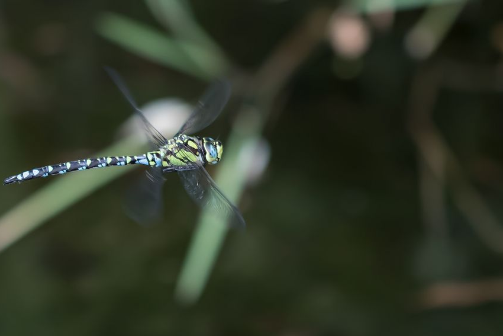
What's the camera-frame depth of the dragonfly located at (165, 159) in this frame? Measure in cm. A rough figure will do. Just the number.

29

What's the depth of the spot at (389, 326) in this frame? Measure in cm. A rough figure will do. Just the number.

36

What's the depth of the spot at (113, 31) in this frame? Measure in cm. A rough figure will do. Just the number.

43

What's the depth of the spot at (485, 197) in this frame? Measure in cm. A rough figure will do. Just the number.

38

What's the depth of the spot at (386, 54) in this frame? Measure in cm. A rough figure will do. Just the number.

41

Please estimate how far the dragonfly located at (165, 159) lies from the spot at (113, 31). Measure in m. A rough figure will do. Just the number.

0.15

